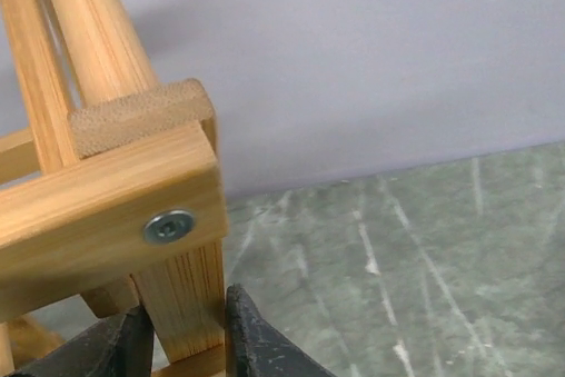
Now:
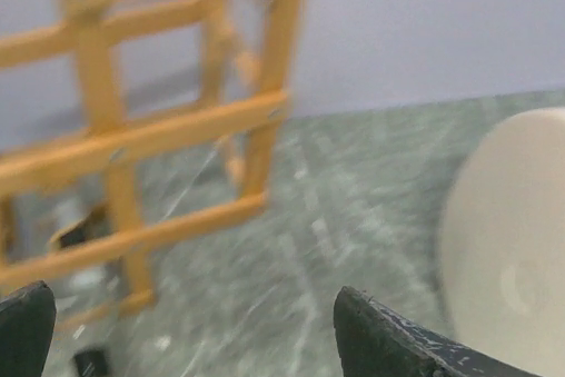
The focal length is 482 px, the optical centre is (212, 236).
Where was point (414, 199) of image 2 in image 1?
[537, 305]
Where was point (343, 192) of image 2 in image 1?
[432, 297]
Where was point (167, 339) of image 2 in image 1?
out of view
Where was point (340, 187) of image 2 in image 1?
[428, 288]
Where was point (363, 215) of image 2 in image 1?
[463, 333]
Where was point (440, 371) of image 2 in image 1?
on the gripper
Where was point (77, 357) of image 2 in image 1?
out of view
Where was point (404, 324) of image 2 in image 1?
on the gripper
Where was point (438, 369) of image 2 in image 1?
on the gripper
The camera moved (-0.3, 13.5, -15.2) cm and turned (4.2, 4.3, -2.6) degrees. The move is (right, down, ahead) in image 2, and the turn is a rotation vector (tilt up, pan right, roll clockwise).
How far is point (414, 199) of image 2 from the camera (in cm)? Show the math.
Same point in image 1: (537, 305)
Lens distortion: small
Without the rotation = (537, 305) rotated by (-4.2, -4.3, 2.6) degrees = (487, 351)
Shift in y = 351 - 199 = 152 px
Pixels from centre = 351 - 236 = 115 px
Depth = (focal length × move down - pixels from centre × move ahead) / shift = (482 × 13.5 - 115 × (-15.2)) / 152 = (6507 - (-1748)) / 152 = 8255 / 152 = 54.3 cm
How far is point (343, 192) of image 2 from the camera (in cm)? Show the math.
Same point in image 1: (432, 297)
Lens distortion: small
Without the rotation = (432, 297) rotated by (-4.2, -4.3, 2.6) degrees = (388, 340)
Shift in y = 340 - 192 = 148 px
Pixels from centre = 340 - 236 = 104 px
Depth = (focal length × move down - pixels from centre × move ahead) / shift = (482 × 13.5 - 104 × (-15.2)) / 148 = (6507 - (-1580.8)) / 148 = 8087.8 / 148 = 54.6 cm
